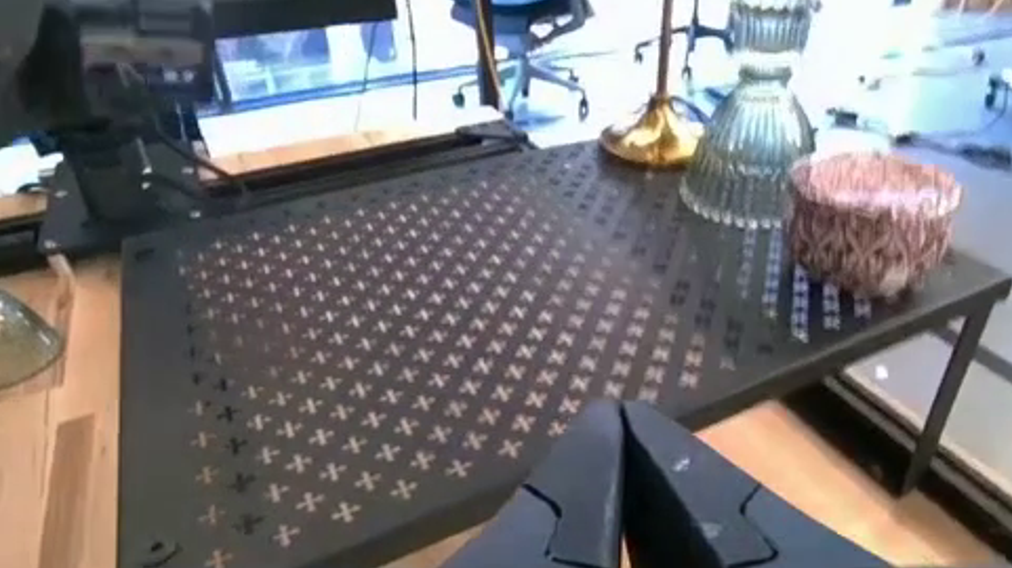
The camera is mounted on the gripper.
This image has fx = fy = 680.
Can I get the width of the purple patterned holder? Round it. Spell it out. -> Six centimetres
